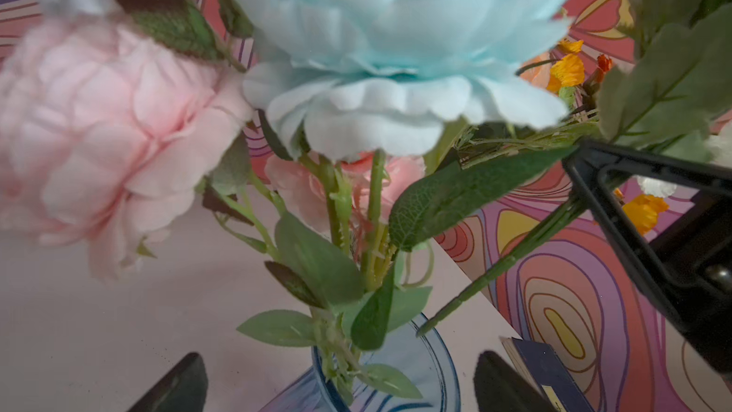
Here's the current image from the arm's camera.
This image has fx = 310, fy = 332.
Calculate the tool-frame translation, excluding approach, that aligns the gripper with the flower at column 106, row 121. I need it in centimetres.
5.1 to the left, then 7.0 up
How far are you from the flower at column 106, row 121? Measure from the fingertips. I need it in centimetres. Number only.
8.7
